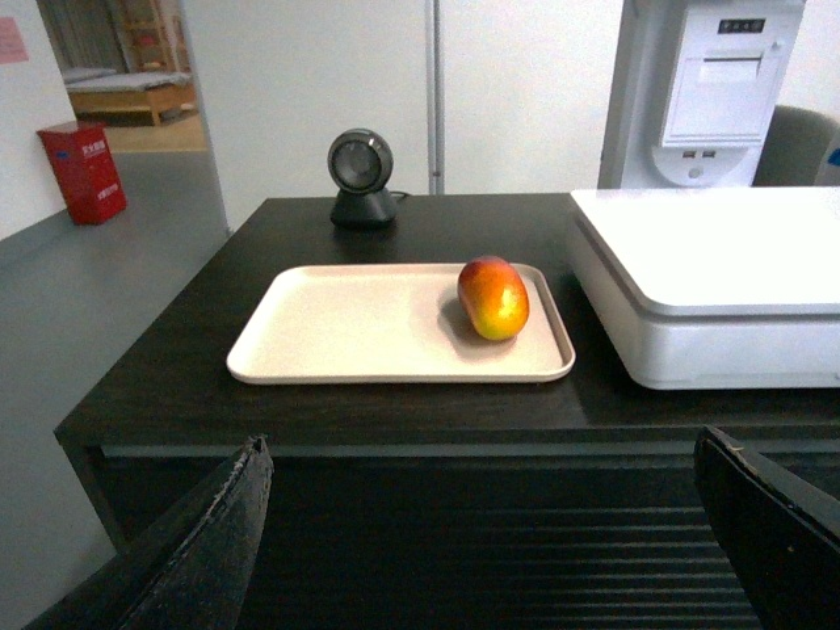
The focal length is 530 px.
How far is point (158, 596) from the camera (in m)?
0.067
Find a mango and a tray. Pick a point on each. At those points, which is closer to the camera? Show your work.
Mango: pixel (491, 288), depth ≈ 47.4 cm
Tray: pixel (331, 322), depth ≈ 52.8 cm
Comparison: 47.4 < 52.8
Closer: mango
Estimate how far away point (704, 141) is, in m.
0.618
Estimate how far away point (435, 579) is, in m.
0.458
